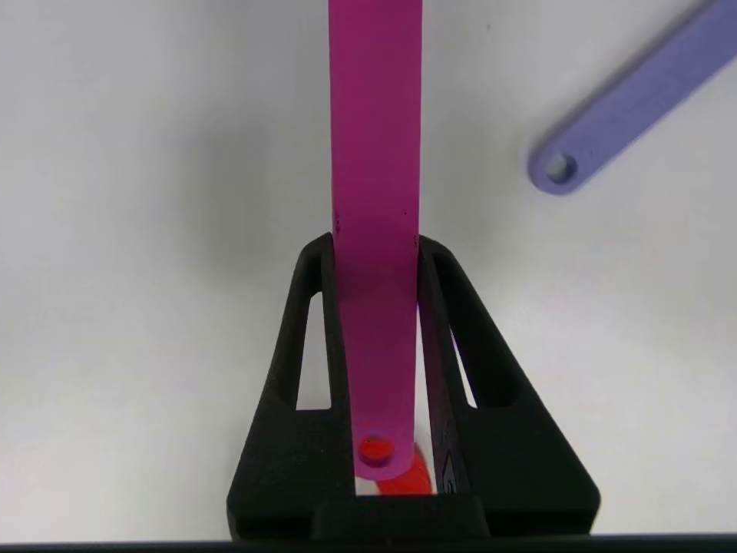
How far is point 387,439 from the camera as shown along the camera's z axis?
5.42 inches

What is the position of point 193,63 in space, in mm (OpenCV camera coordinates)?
(-57, -69, 157)

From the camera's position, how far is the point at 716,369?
19.2 cm

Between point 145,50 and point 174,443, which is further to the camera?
point 174,443

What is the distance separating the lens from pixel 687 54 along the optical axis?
0.512 ft

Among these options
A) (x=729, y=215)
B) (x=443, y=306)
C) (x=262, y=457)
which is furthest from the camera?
(x=729, y=215)

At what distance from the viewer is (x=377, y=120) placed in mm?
108

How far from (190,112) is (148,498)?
5.95 inches

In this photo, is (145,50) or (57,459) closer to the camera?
(145,50)

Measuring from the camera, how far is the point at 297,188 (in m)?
0.168

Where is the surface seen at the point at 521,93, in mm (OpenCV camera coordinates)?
(50, -60, 164)

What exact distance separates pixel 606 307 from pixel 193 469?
0.556 feet

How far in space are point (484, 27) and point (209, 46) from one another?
8.9cm

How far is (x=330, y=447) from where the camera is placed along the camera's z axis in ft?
0.242

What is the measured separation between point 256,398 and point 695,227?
0.556 feet

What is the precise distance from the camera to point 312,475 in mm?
69

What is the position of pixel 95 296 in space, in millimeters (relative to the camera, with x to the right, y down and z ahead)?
(-99, 7, 174)

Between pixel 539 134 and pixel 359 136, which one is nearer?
pixel 359 136

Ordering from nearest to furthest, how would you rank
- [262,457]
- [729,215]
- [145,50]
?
1. [262,457]
2. [145,50]
3. [729,215]

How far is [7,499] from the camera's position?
192mm

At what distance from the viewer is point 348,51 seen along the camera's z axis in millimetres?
103

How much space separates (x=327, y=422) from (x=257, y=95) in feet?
0.395

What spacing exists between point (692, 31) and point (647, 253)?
7.1cm
